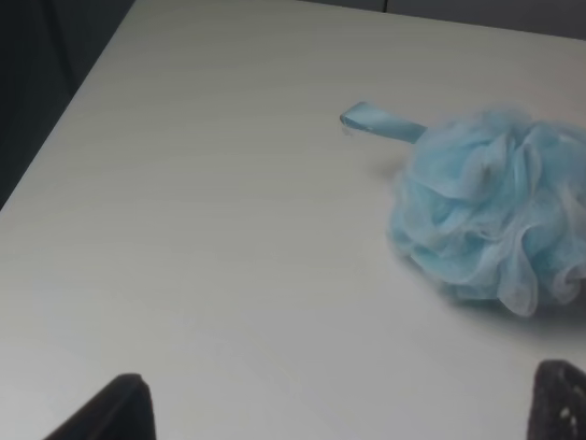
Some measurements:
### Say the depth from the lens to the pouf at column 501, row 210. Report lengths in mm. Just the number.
342

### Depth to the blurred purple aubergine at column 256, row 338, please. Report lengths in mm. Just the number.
not in frame

